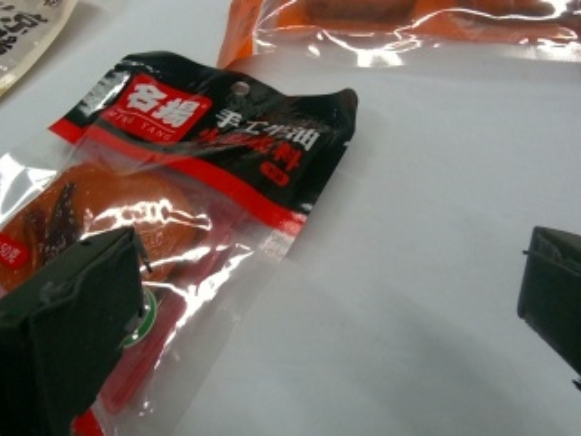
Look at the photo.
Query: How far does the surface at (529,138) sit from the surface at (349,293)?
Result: 0.100m
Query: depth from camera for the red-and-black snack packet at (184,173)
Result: 0.141m
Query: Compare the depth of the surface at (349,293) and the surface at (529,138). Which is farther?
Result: the surface at (529,138)
